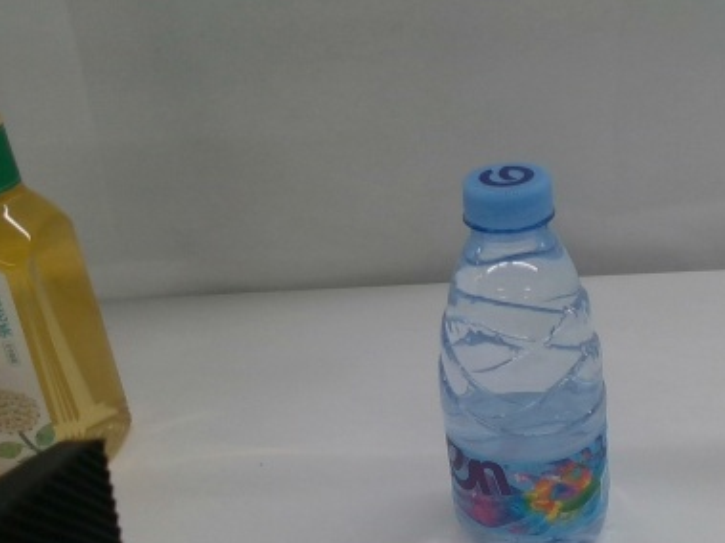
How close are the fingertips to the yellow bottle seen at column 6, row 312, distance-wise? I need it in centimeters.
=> 32.8 cm.
